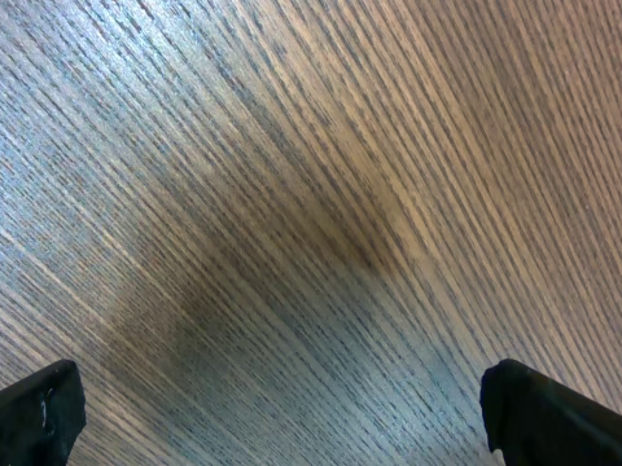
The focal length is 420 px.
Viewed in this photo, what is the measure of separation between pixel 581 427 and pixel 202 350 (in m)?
0.083

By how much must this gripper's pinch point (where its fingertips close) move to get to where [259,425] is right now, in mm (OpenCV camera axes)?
(-9, 21, 24)

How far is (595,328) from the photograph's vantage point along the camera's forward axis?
0.137m

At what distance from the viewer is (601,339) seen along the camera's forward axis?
0.139 metres

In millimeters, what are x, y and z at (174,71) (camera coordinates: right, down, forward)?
(-31, -36, 93)

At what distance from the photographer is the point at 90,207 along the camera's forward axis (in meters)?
0.096

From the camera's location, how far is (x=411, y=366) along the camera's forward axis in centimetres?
12.6

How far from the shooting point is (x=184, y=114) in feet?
0.314

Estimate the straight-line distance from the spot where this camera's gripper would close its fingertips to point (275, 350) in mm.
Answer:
20

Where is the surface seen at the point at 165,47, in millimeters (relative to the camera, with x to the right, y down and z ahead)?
(-32, -41, 91)

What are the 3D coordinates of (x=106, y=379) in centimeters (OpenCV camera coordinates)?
(-5.3, 3.8, 10.6)

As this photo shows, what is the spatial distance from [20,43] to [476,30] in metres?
0.105

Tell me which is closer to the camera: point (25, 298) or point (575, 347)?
point (25, 298)

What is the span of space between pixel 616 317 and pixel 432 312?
0.065 metres

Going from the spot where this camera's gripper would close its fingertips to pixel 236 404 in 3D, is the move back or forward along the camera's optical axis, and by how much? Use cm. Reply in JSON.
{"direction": "forward", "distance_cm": 2.1}

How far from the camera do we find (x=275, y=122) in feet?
0.330

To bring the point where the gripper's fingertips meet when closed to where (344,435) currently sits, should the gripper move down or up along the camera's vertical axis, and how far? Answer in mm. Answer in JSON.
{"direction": "down", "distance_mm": 27}

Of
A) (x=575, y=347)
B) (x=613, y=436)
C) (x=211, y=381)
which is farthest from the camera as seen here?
(x=575, y=347)

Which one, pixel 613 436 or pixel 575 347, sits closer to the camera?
pixel 613 436

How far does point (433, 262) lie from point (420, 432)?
2.21 inches

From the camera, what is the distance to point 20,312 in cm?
9.8

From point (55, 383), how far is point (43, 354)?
0.025 m

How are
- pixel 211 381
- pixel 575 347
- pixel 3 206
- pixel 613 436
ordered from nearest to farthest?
1. pixel 613 436
2. pixel 3 206
3. pixel 211 381
4. pixel 575 347

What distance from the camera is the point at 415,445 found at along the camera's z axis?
0.437 ft

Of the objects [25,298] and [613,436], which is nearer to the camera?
[613,436]

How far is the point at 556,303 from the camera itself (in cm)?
13.1

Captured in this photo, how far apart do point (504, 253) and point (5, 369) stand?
5.37 inches
